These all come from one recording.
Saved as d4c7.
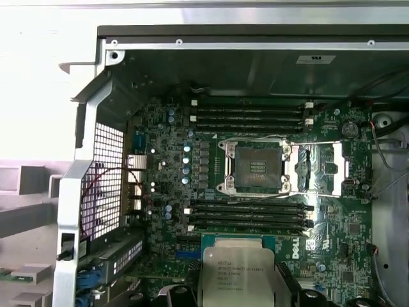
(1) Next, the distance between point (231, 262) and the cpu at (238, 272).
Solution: 7 millimeters
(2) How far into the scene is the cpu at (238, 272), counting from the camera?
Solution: 140 millimeters
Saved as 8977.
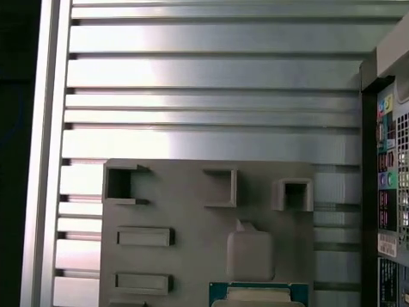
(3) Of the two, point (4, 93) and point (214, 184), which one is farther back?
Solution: point (4, 93)
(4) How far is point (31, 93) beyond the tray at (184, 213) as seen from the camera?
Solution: 938 millimeters
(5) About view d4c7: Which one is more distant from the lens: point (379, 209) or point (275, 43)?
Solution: point (379, 209)
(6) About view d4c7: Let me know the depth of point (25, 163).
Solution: 364 millimeters
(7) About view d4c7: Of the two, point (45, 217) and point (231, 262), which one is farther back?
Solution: point (45, 217)
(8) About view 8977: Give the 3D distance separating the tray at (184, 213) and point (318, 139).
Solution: 157 millimeters
